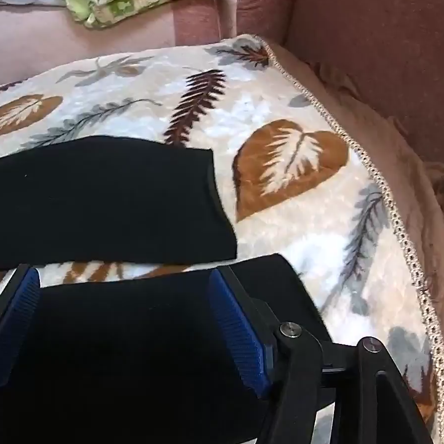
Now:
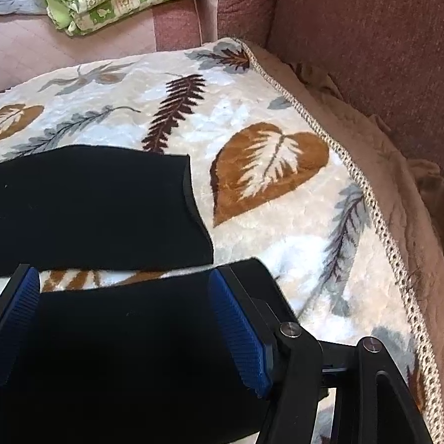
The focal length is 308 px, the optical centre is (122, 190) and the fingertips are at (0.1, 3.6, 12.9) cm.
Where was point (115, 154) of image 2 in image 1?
[136, 146]
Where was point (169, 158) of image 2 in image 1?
[191, 151]
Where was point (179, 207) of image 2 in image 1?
[203, 201]
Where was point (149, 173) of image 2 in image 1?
[171, 166]
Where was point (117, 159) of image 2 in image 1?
[138, 151]
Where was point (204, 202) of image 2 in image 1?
[227, 196]
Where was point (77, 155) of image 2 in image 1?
[98, 146]
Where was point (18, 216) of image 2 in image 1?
[39, 205]
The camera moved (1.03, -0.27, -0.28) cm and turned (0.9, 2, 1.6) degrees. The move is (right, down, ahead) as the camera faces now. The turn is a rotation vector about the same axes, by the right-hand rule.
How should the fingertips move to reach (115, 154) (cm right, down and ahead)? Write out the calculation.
Match in image 1: (136, 146)
Lens distortion: small
Corrected for the turn = (136, 146) rotated by (-0.9, -2, -1.6) degrees = (124, 151)
Parallax in x = 124 - 115 = 9 px, too small to triangulate
Depth by eye ≈ 27.2 cm
Right of the camera = (x - centre x) · depth / focal length = (115 - 122) · 27.2 / 308 = -0.6 cm
Down from the camera = (y - centre y) · depth / focal length = (154 - 190) · 27.2 / 308 = -3.2 cm
From the fingertips = (right, down, depth) - fingertips = (-0.6, -3.2, 27.2) - (0.1, 3.6, 12.9) = (-0.7, -6.8, 14.3) cm
Is that point where the fingertips would close? no
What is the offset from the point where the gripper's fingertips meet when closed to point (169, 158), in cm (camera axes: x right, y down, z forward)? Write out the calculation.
Match in image 1: (191, 151)
Lens distortion: too large to triangulate
Depth by eye ≈ 27.3 cm
Right of the camera = (x - centre x) · depth / focal length = (169 - 122) · 27.3 / 308 = 4.2 cm
Down from the camera = (y - centre y) · depth / focal length = (158 - 190) · 27.3 / 308 = -2.8 cm
From the fingertips = (right, down, depth) - fingertips = (4.2, -2.8, 27.3) - (0.1, 3.6, 12.9) = (4.1, -6.4, 14.4) cm
Is that point where the fingertips would close? no
